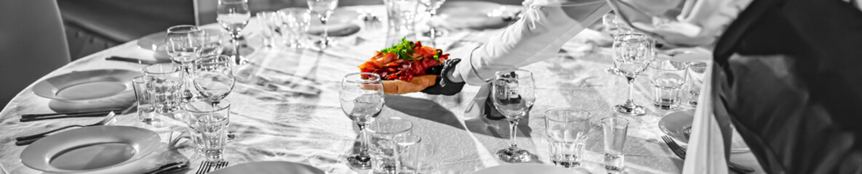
depth from camera for the white dinner plate at <86, 85>
9.1 ft

The appetizer arrangement at <404, 61> — depth?
8.5 ft

The wine glass at <361, 109> is how far from the camera?
7.6 ft

